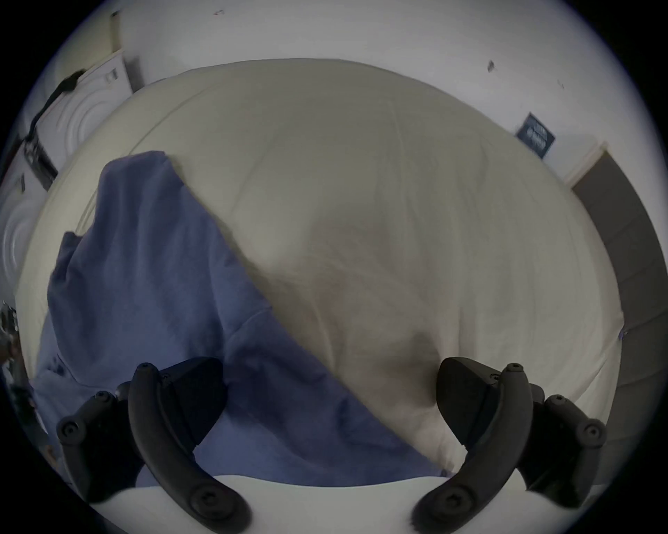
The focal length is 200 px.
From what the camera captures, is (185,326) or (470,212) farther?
(470,212)

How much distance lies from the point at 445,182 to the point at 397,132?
0.072 meters

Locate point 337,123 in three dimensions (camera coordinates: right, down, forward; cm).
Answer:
(0.3, -13.5, 15.4)

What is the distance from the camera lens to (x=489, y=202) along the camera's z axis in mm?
138

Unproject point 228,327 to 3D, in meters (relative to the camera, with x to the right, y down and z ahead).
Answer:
(-0.055, 0.031, 0.089)

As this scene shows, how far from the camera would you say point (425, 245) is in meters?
0.114

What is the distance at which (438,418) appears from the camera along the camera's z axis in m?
0.080

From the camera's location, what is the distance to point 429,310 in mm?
101

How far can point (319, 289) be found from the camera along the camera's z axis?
0.329 feet

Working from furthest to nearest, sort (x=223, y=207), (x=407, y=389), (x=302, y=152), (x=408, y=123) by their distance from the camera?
(x=408, y=123)
(x=302, y=152)
(x=223, y=207)
(x=407, y=389)

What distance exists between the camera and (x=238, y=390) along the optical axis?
0.074m

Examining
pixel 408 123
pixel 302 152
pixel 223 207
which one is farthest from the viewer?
pixel 408 123

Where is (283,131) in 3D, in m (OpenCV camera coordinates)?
(-0.045, -0.119, 0.144)

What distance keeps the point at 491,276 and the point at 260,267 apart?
15.2 centimetres

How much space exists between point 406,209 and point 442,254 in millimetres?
37

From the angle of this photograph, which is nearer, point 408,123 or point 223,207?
point 223,207

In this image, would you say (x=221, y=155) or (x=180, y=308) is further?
(x=221, y=155)

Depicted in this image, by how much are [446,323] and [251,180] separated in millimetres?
154

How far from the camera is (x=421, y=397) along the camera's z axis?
85mm

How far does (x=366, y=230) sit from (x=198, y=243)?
0.101 m

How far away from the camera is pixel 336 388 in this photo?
3.32 inches

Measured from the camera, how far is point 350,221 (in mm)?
115

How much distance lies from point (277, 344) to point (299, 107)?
220mm
